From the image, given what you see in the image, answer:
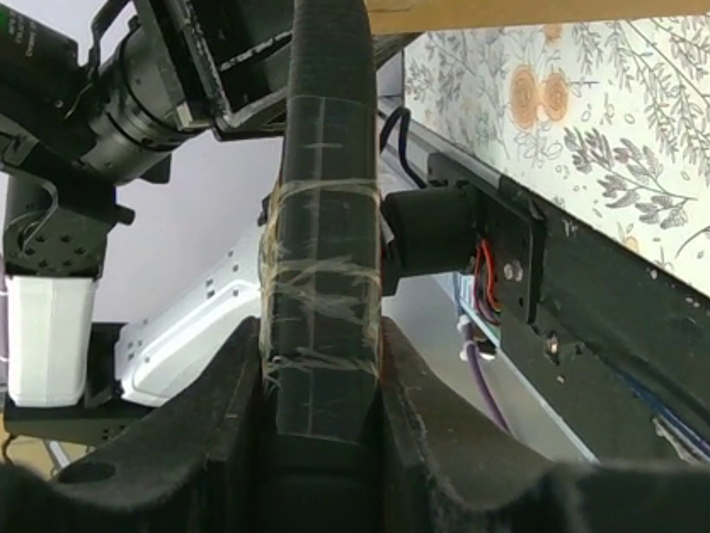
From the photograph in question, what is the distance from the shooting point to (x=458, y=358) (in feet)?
2.07

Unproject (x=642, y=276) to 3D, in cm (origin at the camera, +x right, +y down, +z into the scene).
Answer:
(13.6, 0.5, 35.5)

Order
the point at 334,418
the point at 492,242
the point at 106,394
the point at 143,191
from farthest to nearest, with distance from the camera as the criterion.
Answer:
the point at 143,191
the point at 106,394
the point at 492,242
the point at 334,418

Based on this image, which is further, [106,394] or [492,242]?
[106,394]

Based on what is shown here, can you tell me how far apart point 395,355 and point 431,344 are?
58.0cm

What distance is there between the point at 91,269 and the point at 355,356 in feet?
1.25

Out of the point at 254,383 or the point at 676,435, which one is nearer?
the point at 254,383

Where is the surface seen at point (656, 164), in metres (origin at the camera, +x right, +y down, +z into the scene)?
(0.134, -0.046, 0.332)

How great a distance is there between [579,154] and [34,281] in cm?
33.2

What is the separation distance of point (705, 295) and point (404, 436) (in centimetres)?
26.3

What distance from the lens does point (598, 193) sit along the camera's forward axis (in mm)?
385

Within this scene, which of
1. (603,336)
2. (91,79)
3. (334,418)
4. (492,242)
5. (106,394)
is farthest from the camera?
(106,394)

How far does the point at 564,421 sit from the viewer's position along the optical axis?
17.63 inches

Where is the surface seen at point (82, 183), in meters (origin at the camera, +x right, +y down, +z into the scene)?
(-0.150, -0.046, 0.398)

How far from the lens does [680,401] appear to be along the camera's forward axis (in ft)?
1.11

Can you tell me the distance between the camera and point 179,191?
31.30 inches

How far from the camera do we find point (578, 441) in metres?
0.43

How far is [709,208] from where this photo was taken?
30.3 cm

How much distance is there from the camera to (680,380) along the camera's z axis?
1.101 feet

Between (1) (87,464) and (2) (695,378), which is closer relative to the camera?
(1) (87,464)

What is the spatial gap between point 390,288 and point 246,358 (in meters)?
0.40

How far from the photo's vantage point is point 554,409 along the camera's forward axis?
46.1 centimetres
